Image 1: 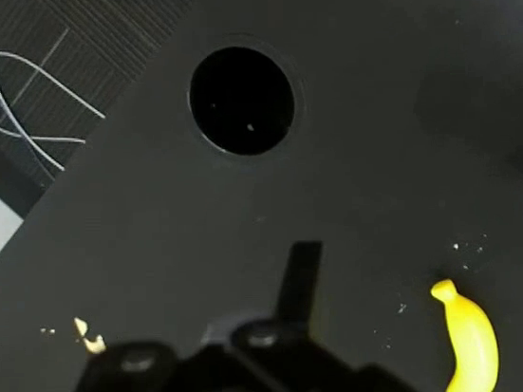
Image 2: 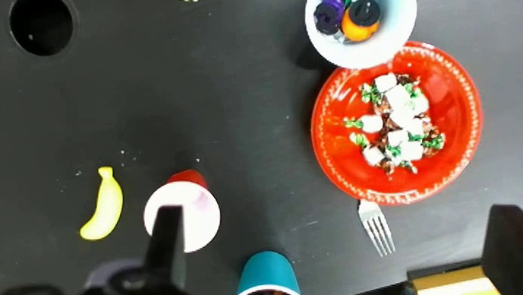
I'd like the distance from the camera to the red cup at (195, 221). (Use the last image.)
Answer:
It's 64.8 centimeters away.
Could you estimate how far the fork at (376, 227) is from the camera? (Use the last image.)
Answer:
About 69.3 centimeters.
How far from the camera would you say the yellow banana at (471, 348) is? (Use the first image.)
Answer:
The yellow banana at (471, 348) sits about 45.4 centimeters away.
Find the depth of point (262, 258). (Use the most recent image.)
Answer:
I'd say 68.5 centimeters.
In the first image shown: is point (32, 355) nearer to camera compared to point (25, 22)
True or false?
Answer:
True
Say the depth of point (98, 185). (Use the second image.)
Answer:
67.7 centimeters.
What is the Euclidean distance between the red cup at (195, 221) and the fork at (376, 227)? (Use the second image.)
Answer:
approx 22.4 centimeters
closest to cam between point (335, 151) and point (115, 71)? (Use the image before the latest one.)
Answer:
Point (335, 151) is closest.
